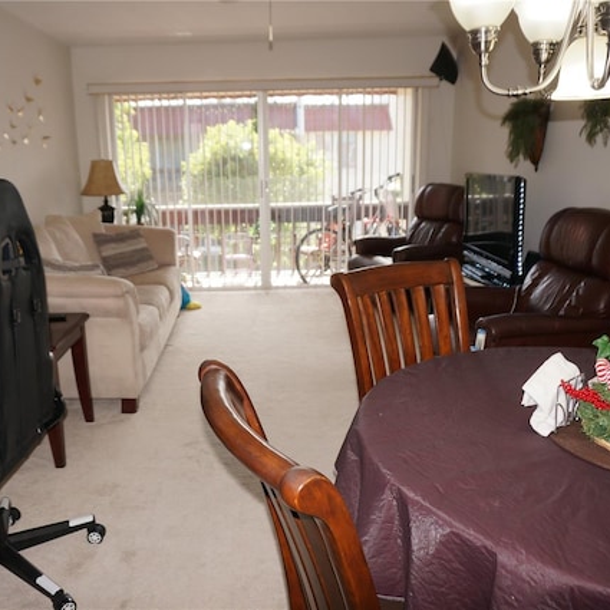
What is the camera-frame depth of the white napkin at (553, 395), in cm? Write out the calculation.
Edges: (579, 369), (529, 423)
True span across the view: about 15.6 cm
Apparent span = sqrt((579 - 529)^2 + (423 - 369)^2) = 74 px
Focal length: about 610 px
Distance from the camera = focal length * true span / apparent span = 610 * 15.6 / 74 = 128.6 cm
